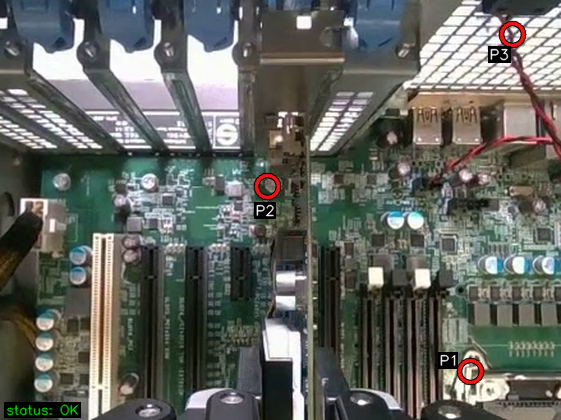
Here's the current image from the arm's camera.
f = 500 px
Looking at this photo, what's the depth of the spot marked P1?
23.5cm.
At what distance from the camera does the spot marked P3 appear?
12.8cm.
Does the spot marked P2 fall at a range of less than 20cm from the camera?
No.
